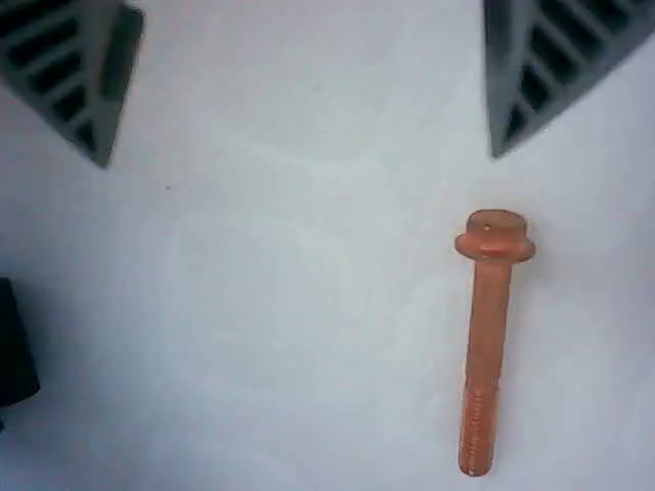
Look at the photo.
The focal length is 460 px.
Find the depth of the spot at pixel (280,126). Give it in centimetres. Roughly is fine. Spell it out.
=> twenty-two centimetres
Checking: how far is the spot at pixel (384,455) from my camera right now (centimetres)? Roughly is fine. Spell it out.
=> twenty-two centimetres
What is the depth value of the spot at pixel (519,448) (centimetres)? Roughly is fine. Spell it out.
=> twenty-two centimetres
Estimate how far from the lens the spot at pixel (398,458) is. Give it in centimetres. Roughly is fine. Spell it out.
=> twenty-two centimetres
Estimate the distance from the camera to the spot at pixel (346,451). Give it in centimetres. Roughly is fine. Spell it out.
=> twenty-two centimetres
